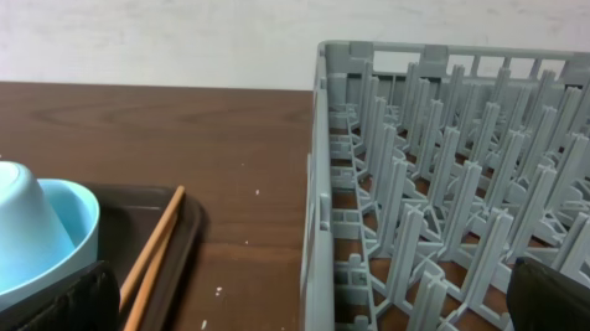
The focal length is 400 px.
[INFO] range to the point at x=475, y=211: 36.2 centimeters
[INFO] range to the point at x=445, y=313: 27.6 centimeters
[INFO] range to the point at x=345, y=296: 28.0 centimeters
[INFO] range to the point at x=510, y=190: 37.7 centimeters
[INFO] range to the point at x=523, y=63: 51.1 centimeters
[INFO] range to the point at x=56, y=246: 28.2 centimeters
